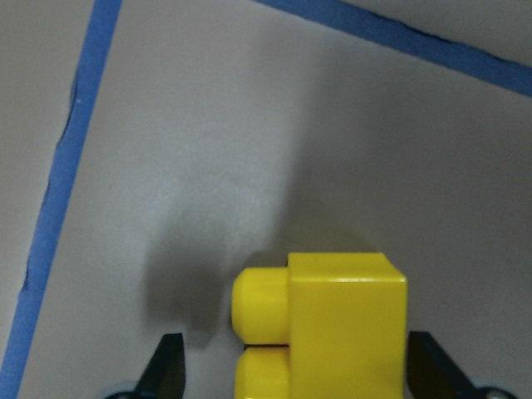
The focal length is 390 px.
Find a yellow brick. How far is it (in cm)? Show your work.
Location: (345, 325)
Endpoints: (232, 325), (406, 325)
Size in pixels = 406 - 232 = 174 px
Physical size ≈ 5.8 cm
Depth = focal length · physical size / size in pixels = 390 · 5.8 / 174 = 13.0 cm
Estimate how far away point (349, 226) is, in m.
0.152
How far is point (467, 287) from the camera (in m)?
0.154
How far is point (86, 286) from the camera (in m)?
0.158
